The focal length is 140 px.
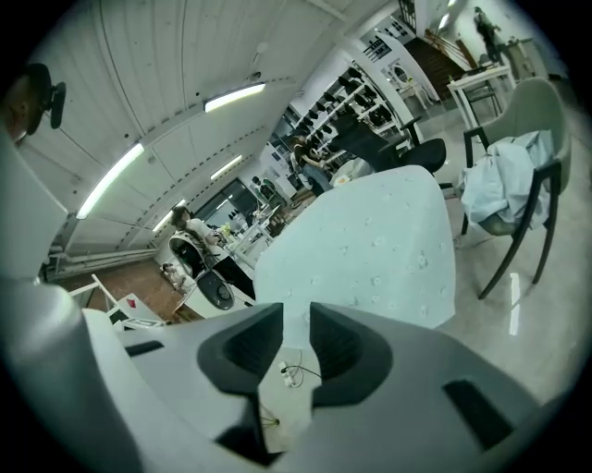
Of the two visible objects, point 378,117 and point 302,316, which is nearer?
point 302,316

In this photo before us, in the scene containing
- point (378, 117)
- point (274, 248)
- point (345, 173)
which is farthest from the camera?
point (345, 173)

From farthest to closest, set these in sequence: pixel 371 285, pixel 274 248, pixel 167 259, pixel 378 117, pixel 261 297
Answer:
1. pixel 167 259
2. pixel 378 117
3. pixel 274 248
4. pixel 261 297
5. pixel 371 285

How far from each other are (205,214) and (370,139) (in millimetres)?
4774

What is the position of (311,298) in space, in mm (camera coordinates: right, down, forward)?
(31, 128, 262)

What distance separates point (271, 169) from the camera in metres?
4.824

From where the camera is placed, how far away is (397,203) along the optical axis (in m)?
0.272

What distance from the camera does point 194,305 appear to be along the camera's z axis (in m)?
2.188

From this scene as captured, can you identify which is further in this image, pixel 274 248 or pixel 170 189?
pixel 170 189

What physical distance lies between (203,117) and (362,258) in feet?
10.490

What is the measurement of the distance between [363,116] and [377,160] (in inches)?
74.60

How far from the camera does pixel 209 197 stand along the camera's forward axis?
4.114 metres

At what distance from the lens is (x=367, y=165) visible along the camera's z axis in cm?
243.3

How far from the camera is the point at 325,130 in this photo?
8.513 ft

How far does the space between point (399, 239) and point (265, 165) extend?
534.6 centimetres

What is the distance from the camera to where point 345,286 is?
230 mm

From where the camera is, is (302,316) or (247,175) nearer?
(302,316)

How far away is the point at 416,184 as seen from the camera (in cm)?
25.9

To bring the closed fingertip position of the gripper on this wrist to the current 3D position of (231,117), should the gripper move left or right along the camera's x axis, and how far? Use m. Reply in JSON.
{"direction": "left", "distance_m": 1.412}

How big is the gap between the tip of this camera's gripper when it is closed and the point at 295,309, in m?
0.194

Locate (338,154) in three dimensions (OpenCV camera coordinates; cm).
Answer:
(100.3, -189.2, 293.9)

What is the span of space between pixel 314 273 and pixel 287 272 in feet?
0.356

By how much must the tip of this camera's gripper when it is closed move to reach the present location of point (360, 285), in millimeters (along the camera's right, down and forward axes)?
(115, 31, 105)

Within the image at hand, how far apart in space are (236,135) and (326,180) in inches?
113.79

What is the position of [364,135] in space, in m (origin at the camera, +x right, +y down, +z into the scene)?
(0.654, -0.941, 1.067)

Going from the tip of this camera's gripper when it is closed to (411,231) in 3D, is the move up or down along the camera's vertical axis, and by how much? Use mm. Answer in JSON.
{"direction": "up", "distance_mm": 59}

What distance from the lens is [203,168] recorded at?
10.382ft
